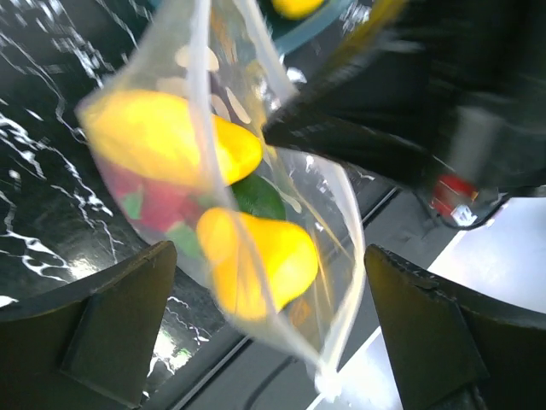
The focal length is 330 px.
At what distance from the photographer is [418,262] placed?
480mm

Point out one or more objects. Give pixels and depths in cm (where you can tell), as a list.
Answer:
- pink dragon fruit [154,206]
- yellow fruits [163,137]: 21.9 cm
- bag [281,179]

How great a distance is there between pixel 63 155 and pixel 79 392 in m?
0.30

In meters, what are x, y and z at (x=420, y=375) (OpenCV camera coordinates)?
(0.042, 0.048, 0.095)

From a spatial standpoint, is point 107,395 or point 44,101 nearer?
point 107,395

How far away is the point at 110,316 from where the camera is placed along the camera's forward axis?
3.66 inches

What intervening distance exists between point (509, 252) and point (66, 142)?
0.66 metres

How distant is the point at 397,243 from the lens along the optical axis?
46.8cm

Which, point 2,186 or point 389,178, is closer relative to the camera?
point 389,178

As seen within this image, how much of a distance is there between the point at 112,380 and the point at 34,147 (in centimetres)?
30.3

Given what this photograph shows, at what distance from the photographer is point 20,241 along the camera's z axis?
0.31m

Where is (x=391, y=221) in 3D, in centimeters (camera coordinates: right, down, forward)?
(16.3, 1.9, 46.4)

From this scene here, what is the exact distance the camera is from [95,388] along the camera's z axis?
89 millimetres

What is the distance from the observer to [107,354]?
0.09m

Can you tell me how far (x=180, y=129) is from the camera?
0.22 m

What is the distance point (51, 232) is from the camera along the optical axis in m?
0.32

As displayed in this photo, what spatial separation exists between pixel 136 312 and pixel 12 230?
0.932 feet

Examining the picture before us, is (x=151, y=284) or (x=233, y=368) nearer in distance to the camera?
(x=151, y=284)
